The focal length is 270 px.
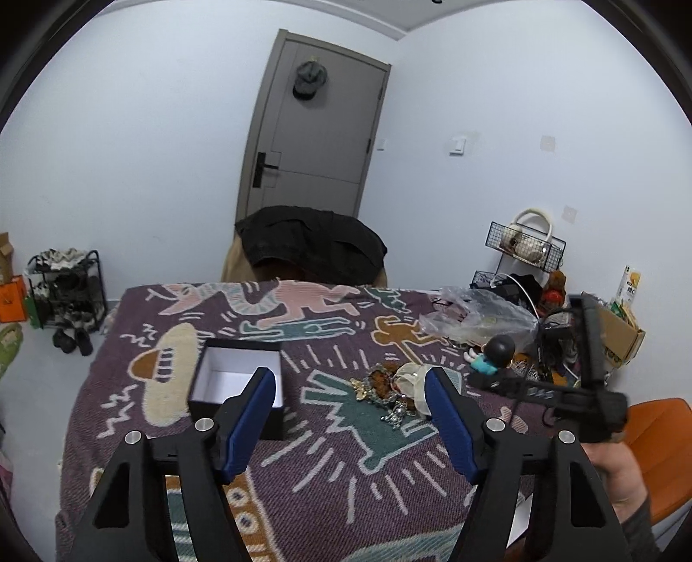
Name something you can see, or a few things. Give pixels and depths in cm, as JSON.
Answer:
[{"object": "pale gauzy pouch", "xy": [414, 381], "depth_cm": 34.9}, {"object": "patterned blanket", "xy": [328, 466], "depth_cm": 25.2}]

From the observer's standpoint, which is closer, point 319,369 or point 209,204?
point 319,369

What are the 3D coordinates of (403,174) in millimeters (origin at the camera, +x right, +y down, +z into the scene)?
(336, -769, 1476)

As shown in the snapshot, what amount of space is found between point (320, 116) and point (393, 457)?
1.892 m

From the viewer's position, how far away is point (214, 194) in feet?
4.788

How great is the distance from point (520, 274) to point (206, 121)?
6.142ft

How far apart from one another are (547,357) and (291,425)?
1.803ft

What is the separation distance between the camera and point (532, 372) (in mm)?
467

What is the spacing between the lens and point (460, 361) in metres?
0.503

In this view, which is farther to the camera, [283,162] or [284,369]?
[283,162]

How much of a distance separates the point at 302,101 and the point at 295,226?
1252 mm

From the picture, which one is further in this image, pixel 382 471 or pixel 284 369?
pixel 284 369

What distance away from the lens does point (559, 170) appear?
2.163ft

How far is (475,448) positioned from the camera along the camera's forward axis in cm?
6.7

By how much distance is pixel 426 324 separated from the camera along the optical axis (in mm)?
547

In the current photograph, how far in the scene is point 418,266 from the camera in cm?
140.9

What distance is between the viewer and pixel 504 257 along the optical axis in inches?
36.85

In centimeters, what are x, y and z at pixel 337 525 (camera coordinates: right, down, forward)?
(-1.0, 21.5, 18.8)
